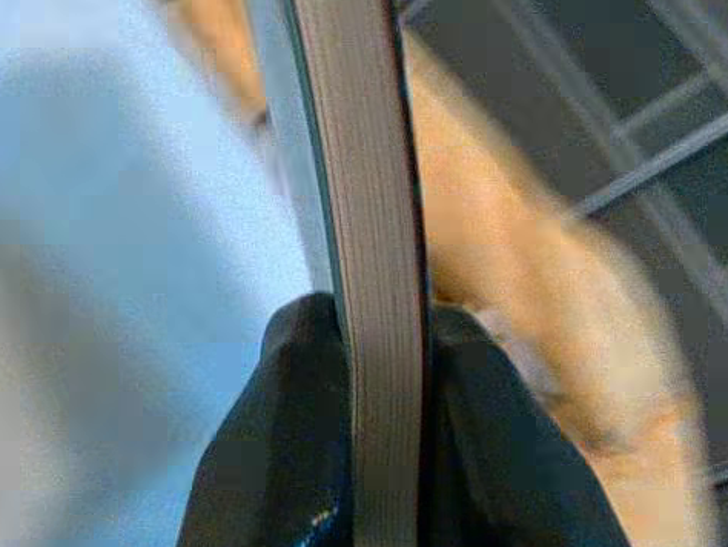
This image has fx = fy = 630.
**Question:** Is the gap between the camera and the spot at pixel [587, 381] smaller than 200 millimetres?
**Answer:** no

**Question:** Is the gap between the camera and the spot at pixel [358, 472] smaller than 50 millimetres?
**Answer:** no

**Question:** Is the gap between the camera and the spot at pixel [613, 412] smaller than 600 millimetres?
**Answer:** yes

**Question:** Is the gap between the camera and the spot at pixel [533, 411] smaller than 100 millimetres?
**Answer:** yes

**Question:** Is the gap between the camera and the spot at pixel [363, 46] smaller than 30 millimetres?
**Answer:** no

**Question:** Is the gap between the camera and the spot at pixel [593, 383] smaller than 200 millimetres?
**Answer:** no

